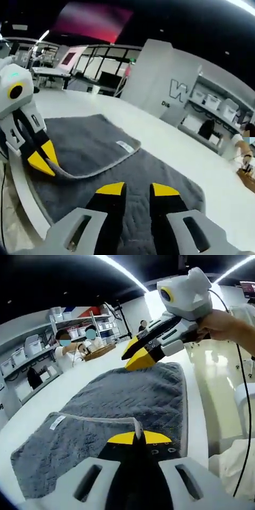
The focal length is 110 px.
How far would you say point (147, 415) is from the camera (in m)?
0.17

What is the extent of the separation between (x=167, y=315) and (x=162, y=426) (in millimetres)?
189

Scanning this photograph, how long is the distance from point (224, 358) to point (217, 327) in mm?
2426

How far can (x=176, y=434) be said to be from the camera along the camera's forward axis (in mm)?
118

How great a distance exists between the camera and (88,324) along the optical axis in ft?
11.51

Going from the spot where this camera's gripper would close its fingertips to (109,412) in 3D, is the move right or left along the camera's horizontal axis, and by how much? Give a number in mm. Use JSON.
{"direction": "left", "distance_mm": 44}

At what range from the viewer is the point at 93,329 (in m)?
2.06

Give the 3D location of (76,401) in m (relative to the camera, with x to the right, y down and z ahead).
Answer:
(-0.156, 0.058, 0.311)

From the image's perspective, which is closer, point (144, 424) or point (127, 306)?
point (144, 424)

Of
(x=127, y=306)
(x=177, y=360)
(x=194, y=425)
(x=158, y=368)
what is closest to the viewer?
(x=194, y=425)

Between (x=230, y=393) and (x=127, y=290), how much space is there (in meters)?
5.08

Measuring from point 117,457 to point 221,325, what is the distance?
0.22 meters

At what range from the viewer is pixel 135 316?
475.3 centimetres

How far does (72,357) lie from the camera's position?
139.6 cm

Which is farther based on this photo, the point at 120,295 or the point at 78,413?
the point at 120,295

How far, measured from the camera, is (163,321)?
17.7 cm

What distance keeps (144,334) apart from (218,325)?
0.445 feet

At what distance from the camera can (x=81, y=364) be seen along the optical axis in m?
1.10

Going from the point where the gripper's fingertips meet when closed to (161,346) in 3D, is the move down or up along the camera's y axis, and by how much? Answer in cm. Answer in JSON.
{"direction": "up", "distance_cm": 10.4}

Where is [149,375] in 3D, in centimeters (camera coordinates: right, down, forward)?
(5.8, -1.7, 28.6)

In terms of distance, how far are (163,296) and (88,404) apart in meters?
0.28

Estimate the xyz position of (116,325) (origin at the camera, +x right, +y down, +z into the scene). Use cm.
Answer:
(-51.5, -246.7, 442.4)

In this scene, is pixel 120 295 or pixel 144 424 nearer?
pixel 144 424

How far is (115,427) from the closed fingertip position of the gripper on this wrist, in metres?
0.05

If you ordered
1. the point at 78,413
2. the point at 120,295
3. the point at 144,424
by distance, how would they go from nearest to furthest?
the point at 144,424 < the point at 78,413 < the point at 120,295

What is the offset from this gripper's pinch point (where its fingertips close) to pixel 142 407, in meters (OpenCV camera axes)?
(0.017, -0.008, 0.062)

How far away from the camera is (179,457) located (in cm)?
5.7
